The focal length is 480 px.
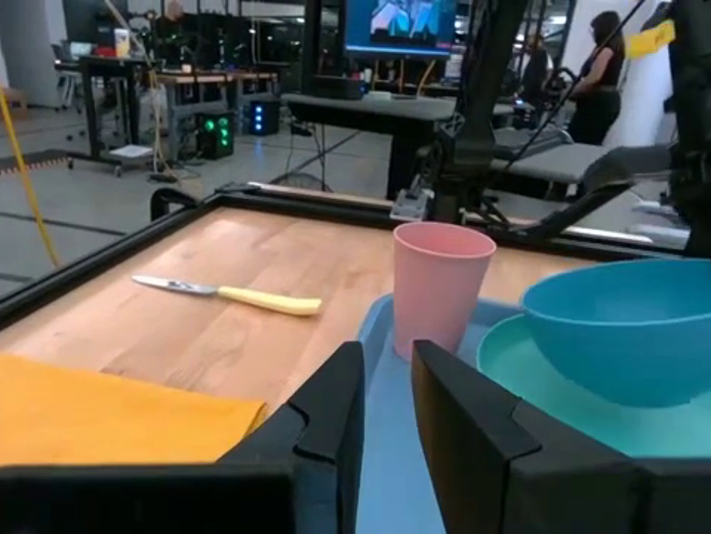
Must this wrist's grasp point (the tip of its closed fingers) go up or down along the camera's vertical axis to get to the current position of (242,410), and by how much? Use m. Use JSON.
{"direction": "down", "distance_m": 0.084}

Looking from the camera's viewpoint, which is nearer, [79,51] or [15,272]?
[15,272]

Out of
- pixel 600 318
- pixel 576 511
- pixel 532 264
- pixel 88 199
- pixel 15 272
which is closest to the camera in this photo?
pixel 576 511

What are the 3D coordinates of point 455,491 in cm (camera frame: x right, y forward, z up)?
(1.6, 7.8, -3.6)

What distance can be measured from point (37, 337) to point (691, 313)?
532 mm

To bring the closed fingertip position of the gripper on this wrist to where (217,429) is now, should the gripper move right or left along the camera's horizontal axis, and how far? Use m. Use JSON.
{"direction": "left", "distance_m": 0.101}

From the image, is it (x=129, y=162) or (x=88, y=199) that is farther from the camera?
(x=129, y=162)

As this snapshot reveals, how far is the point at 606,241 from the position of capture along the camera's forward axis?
2.521ft

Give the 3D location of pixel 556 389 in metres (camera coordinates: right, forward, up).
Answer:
(0.167, 0.404, -0.102)

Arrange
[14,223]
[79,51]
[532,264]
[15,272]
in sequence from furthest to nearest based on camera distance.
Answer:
[79,51] > [14,223] > [15,272] > [532,264]

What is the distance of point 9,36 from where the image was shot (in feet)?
15.371

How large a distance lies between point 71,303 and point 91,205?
11.119ft

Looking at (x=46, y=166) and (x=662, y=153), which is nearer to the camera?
(x=662, y=153)

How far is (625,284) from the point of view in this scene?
15.66 inches

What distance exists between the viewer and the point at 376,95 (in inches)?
54.80

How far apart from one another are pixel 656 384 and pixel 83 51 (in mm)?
4955

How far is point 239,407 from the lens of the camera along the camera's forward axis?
0.348 m

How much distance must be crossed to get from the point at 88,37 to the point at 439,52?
4034 millimetres

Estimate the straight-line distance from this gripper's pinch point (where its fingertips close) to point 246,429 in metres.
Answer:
0.251

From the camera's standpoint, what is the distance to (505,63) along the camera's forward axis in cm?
62.4

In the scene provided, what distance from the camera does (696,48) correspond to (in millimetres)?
331

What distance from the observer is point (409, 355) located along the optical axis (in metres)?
0.427

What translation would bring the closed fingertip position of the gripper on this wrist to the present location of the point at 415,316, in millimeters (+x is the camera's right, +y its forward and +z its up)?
(44, 299, -22)

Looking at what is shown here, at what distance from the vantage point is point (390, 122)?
121.8cm

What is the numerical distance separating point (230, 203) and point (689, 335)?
2.244ft

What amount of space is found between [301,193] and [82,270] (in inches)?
17.13

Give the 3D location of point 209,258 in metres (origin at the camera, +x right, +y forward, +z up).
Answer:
(-0.185, 0.602, 0.010)
